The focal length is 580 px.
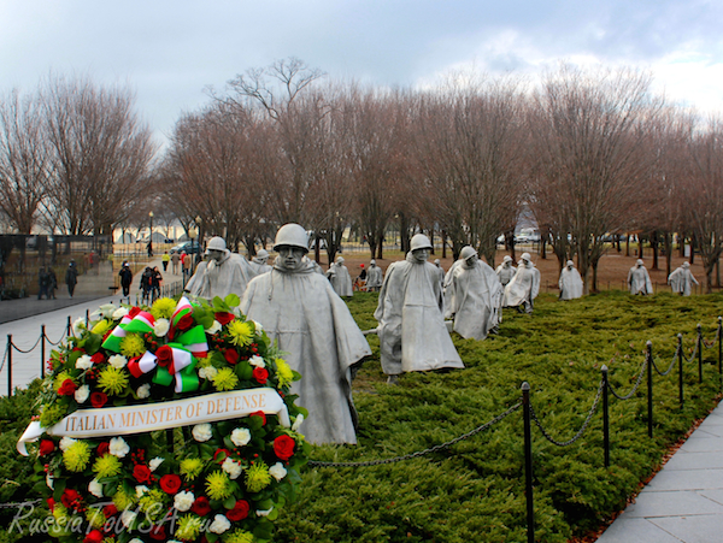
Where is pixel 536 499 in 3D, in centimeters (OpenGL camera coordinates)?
(137, -178, -458)

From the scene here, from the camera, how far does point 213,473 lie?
9.12 ft

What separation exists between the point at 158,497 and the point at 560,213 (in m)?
24.2

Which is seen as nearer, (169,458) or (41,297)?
(169,458)

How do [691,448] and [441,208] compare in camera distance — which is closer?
[691,448]

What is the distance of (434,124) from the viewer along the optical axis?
24.5 metres

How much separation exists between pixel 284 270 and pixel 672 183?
2934 centimetres

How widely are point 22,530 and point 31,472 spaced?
0.97 m

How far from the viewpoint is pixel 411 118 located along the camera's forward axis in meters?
31.2

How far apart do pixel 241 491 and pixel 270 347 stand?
77cm

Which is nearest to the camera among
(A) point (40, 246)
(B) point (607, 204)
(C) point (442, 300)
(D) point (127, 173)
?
(C) point (442, 300)

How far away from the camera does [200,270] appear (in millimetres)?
13078

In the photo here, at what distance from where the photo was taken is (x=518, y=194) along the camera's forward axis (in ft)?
85.6

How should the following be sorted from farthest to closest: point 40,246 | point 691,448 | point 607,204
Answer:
point 607,204 > point 40,246 > point 691,448

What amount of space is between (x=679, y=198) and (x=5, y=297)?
2904 cm

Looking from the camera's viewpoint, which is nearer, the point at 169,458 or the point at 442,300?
the point at 169,458

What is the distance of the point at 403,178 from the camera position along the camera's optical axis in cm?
3008

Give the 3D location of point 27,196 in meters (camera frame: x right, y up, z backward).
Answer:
(-14.52, 3.24, -25.39)

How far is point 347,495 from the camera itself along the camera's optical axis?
4.36m

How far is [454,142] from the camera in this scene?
23.6 metres

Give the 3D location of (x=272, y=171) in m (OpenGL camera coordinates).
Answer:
(-3.66, 4.13, -24.16)

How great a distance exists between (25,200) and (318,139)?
13.5 metres

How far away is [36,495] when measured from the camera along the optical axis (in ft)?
14.9
